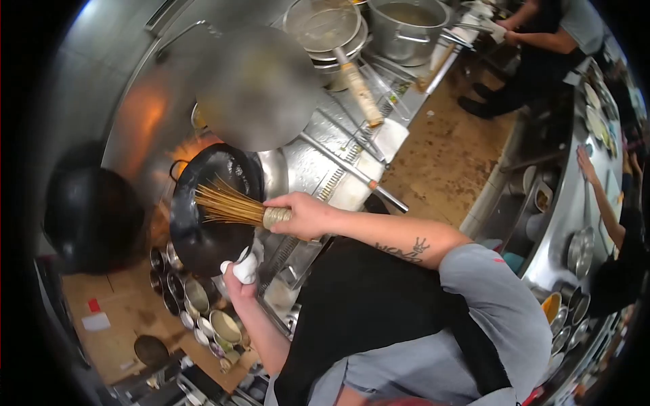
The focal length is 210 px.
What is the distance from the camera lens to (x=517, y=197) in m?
0.890

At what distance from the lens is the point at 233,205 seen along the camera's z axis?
1.276 feet

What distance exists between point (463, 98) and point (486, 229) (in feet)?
3.068

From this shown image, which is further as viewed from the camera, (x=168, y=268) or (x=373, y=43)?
(x=168, y=268)

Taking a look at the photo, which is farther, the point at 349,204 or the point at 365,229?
the point at 349,204

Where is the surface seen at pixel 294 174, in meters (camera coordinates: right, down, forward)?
(-0.170, -0.098, 0.763)

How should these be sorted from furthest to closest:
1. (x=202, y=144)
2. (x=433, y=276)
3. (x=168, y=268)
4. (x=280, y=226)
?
(x=168, y=268), (x=202, y=144), (x=280, y=226), (x=433, y=276)

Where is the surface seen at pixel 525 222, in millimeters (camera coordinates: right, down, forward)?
(969, 114, 764)

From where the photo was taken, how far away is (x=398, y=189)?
4.324ft

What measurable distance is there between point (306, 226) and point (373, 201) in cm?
104.0

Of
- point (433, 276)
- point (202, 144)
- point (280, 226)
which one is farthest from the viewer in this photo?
point (202, 144)

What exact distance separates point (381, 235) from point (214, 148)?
2.080 ft

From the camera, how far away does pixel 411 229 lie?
322mm

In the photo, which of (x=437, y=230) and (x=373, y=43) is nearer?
(x=437, y=230)

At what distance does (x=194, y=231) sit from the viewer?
1.949 ft

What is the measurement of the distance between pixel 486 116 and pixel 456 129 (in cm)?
30.2

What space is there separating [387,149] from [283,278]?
541mm

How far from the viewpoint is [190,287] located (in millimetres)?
703

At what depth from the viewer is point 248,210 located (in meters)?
0.390

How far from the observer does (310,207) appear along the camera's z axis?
1.137 ft

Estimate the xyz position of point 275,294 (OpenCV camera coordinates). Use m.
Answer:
(-0.234, 0.340, 0.675)

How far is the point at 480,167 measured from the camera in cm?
122.9

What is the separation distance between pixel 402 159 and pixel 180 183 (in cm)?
127.2
